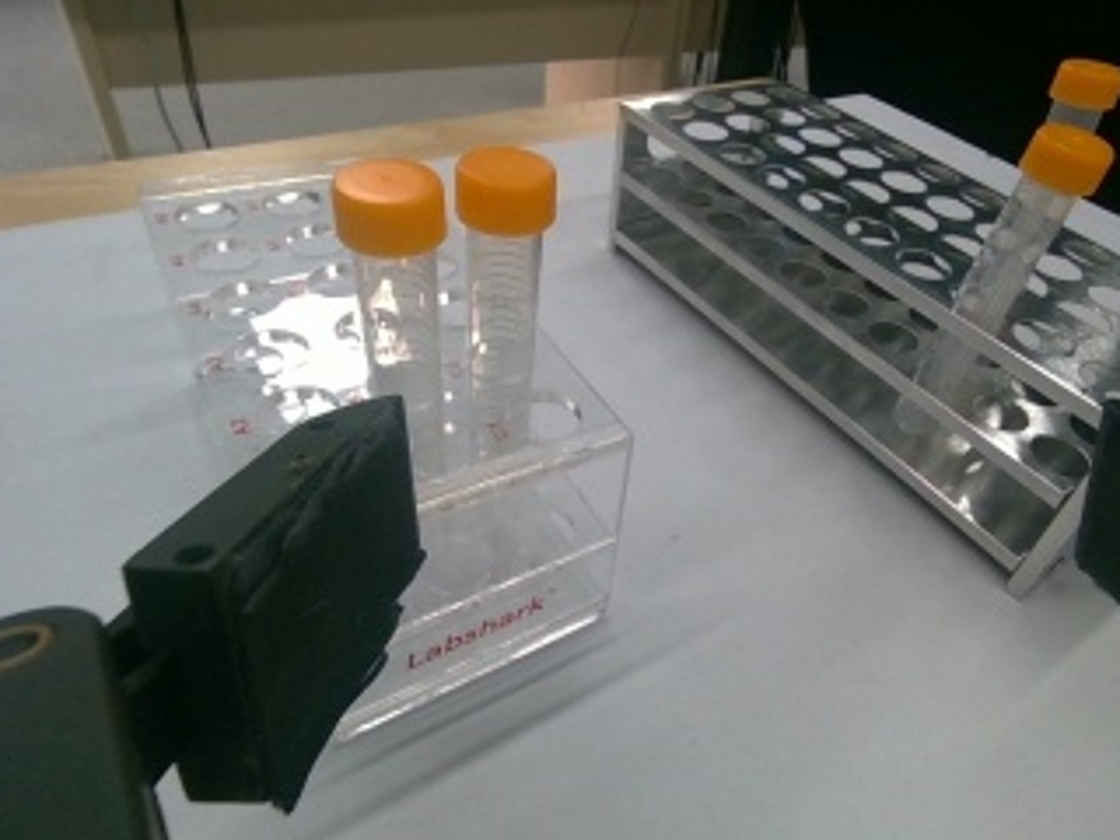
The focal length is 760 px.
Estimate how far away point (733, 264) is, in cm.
30.6
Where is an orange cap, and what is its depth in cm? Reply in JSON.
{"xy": [386, 190], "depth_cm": 14.0}
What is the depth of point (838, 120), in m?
0.35
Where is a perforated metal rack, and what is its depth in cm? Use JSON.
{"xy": [810, 229], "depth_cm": 26.6}
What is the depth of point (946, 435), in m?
0.26
